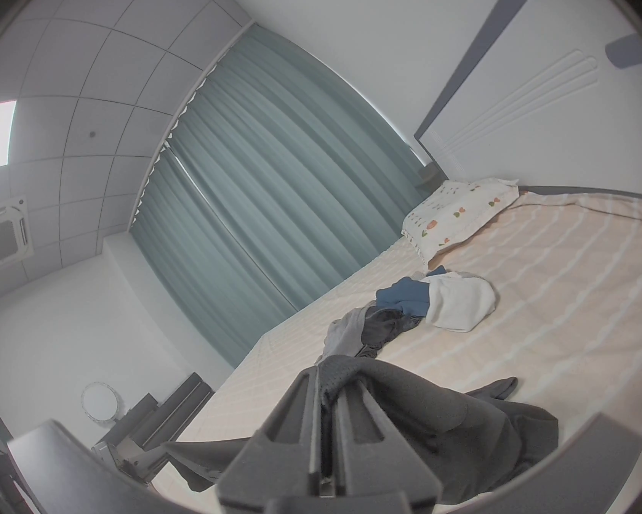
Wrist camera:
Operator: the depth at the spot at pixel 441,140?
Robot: 2.6 feet
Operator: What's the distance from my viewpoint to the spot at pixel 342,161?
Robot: 4.9 feet
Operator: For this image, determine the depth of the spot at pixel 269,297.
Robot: 6.5 feet
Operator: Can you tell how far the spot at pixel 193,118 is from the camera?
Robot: 5.4 feet
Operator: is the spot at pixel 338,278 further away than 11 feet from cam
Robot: no
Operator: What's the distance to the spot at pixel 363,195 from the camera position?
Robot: 5.0 feet
